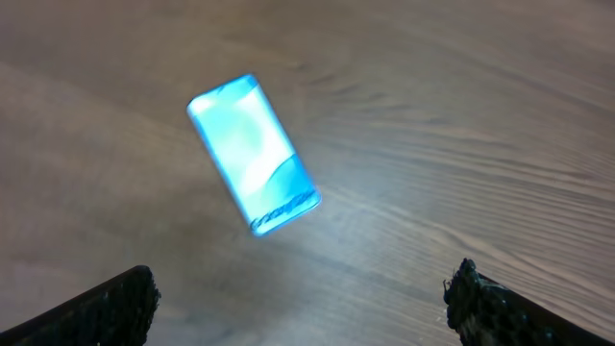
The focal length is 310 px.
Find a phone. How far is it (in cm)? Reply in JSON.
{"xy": [240, 130], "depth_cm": 31.9}
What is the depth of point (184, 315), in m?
0.292
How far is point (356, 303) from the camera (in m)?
0.313
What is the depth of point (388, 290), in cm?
31.9
